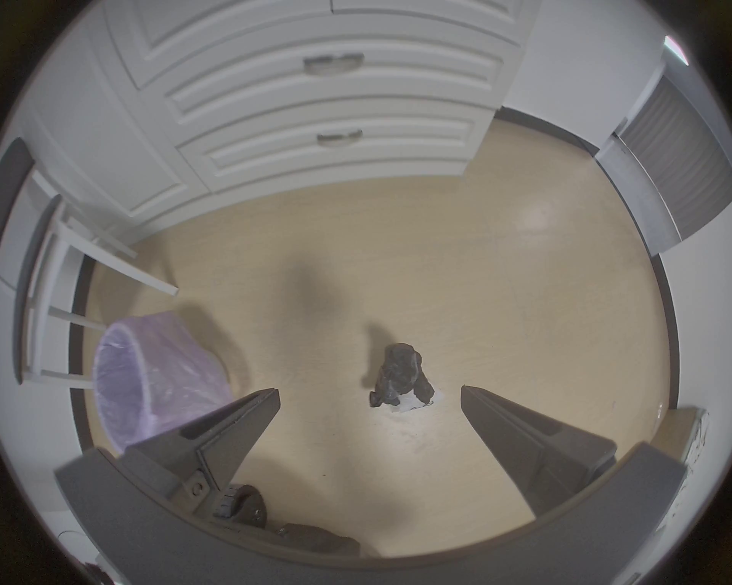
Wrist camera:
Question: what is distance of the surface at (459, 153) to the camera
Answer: 47.5 centimeters.

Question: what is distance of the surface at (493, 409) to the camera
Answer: 6.4 centimeters.

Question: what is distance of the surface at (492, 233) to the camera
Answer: 51.3 centimeters.

